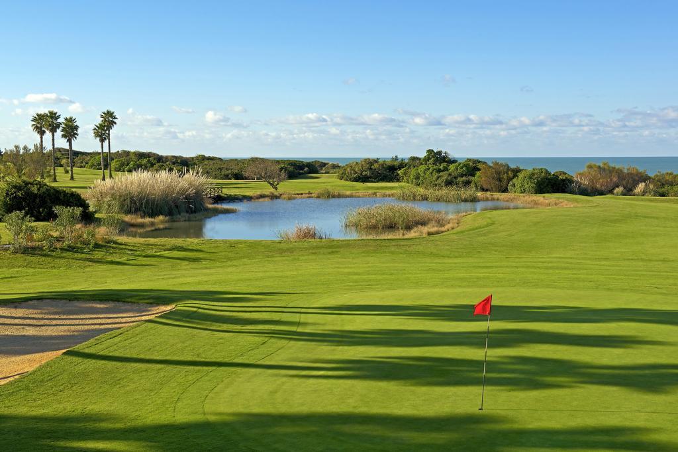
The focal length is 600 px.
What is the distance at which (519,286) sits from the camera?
1630cm

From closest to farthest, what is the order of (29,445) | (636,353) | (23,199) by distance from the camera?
(29,445), (636,353), (23,199)

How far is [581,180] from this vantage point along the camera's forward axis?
68.8 meters

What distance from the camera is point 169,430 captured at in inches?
262

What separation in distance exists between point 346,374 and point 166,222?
3924 centimetres

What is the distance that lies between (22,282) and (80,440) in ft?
46.7

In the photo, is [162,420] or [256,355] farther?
[256,355]

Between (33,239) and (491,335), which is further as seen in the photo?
(33,239)

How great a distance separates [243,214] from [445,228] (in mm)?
23244

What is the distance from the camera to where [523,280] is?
17.8 metres

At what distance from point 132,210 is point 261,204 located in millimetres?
19122

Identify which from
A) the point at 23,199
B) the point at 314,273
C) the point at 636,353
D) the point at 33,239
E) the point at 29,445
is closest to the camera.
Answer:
the point at 29,445

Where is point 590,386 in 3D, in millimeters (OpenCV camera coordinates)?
(3143, 1999, 7465)

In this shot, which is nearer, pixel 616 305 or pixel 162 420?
pixel 162 420

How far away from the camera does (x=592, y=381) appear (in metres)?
7.62

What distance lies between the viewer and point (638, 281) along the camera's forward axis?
58.5 ft

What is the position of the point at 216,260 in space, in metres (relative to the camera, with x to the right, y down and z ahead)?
(-4.95, 1.40, 24.27)

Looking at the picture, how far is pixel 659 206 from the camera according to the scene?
4134cm

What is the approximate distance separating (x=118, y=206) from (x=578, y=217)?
31.8m

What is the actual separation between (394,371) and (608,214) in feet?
107

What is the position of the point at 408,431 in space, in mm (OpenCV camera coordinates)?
(729, 2168, 6301)

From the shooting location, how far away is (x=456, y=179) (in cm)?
7800

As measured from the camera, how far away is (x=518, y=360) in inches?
336
